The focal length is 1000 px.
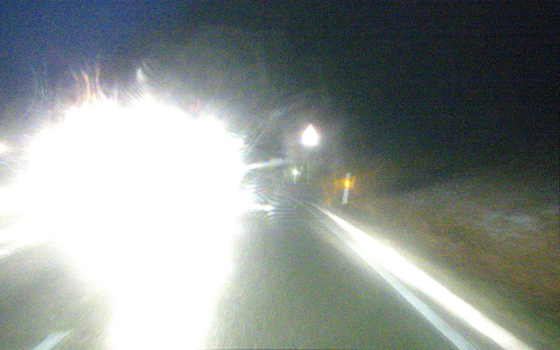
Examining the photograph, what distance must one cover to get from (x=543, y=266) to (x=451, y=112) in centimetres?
4894

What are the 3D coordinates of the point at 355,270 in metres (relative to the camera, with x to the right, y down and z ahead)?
(1.08, 1.38, 14.02)

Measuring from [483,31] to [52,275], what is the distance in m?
18.5

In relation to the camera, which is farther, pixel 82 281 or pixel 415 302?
pixel 82 281

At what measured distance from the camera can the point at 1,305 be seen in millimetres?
10649

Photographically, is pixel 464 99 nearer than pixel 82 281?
No

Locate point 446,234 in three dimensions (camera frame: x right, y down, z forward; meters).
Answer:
(3.01, 1.12, 17.82)

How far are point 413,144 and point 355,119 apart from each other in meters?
3.35

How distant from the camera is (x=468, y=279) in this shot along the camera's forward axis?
39.6ft

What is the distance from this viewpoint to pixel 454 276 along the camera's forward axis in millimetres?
12171

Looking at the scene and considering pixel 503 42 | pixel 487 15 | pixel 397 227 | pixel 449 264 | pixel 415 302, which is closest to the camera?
pixel 415 302

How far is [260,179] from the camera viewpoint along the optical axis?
175 ft

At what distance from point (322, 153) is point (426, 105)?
602 cm

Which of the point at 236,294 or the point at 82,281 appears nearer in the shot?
the point at 236,294

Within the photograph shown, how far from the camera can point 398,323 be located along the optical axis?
31.1ft

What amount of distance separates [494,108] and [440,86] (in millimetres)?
19163

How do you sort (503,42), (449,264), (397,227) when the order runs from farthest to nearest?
(503,42), (397,227), (449,264)

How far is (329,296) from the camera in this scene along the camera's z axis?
11.6 m

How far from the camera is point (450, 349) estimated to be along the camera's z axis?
8.35 meters

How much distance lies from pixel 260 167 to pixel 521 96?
2902 centimetres

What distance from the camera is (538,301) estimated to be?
1018 cm

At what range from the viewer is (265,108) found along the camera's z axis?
5323 centimetres

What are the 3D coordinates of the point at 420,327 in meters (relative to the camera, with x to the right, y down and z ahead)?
(1.36, 1.47, 9.51)
